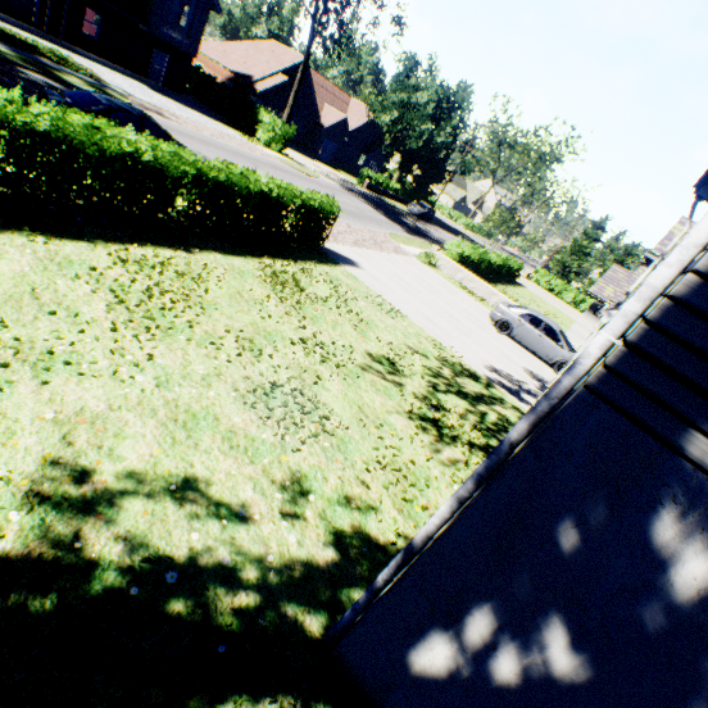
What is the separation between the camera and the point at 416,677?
140 inches

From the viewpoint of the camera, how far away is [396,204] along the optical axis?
1852 inches

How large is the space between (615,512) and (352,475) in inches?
163

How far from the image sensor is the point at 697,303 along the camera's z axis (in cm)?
227

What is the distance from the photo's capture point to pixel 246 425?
6.03m

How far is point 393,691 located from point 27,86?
2034 cm

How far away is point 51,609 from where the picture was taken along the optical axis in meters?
3.25

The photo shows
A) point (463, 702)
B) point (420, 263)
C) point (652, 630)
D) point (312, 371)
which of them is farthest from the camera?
point (420, 263)

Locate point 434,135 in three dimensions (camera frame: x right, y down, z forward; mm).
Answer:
(9177, -25236, 46890)

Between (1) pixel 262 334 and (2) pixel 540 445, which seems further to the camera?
(1) pixel 262 334

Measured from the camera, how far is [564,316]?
127 ft

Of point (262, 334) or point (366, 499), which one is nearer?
point (366, 499)

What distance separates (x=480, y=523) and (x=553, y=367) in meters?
16.9

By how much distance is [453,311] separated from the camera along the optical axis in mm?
18264

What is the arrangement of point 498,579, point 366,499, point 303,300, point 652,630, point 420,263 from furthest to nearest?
1. point 420,263
2. point 303,300
3. point 366,499
4. point 498,579
5. point 652,630

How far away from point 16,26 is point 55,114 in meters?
24.3

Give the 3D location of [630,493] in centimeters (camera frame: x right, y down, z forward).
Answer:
(166, 84, 255)

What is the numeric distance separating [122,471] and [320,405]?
3.49 m

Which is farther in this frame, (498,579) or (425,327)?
(425,327)

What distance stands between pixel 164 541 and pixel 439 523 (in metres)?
2.75

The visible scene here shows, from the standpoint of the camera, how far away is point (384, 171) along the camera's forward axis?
2414 inches

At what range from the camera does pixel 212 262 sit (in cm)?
996

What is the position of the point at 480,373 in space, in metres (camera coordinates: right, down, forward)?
(3.99, 0.61, 13.17)
